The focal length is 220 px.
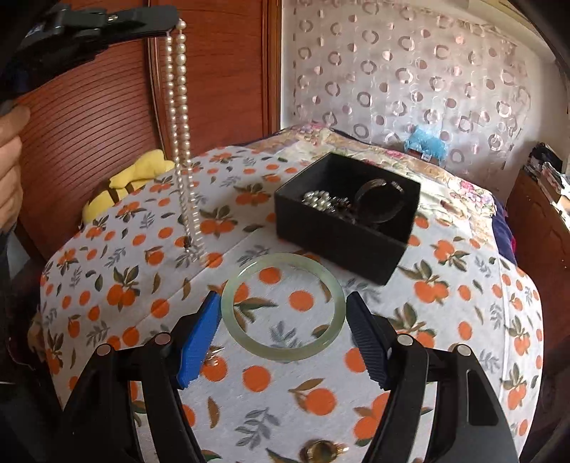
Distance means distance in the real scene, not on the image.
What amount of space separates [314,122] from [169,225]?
2.14 m

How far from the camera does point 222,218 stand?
26.3 cm

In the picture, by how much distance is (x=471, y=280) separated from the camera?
0.18m

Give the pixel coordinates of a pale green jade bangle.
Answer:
[283,306]

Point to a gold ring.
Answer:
(322, 451)

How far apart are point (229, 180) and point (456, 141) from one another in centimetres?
198.6

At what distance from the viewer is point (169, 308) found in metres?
0.17

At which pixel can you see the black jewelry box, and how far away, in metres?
(342, 228), 0.177 metres

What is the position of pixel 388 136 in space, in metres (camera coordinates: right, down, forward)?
(0.951, -0.942, 1.682)

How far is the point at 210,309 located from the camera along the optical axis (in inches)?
3.97

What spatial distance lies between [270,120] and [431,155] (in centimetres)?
130.7

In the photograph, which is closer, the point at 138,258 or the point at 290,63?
the point at 138,258

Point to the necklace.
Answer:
(182, 142)

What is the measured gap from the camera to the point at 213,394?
125 mm

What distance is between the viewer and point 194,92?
75.4 centimetres

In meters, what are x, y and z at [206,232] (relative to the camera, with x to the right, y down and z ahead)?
(-0.090, -0.009, 0.246)

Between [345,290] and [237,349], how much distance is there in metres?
0.11

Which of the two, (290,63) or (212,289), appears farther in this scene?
(290,63)

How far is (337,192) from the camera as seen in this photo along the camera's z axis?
29.4 centimetres

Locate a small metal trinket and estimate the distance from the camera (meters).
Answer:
[214, 356], 0.147 meters

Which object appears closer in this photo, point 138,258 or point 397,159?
point 138,258

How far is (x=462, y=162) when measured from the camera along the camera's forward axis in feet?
4.40
